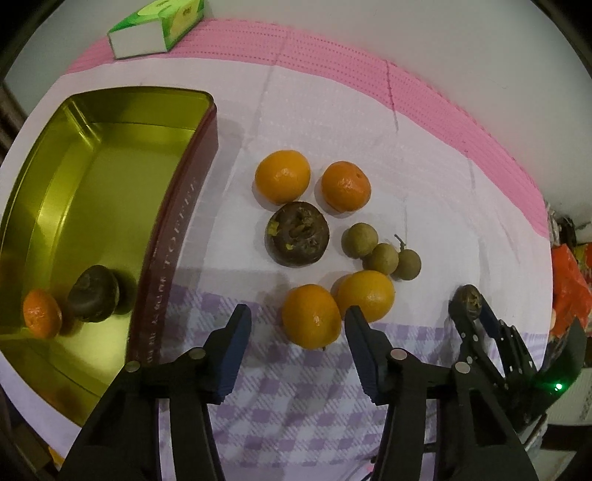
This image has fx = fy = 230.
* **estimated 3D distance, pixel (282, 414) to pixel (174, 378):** 109 mm
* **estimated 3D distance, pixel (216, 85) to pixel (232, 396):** 274 mm
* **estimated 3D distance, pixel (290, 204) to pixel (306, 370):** 115 mm
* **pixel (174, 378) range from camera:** 61 mm
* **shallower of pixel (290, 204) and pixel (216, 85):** pixel (290, 204)
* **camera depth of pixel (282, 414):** 133 mm
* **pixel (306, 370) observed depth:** 145 mm
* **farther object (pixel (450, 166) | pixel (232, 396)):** pixel (450, 166)
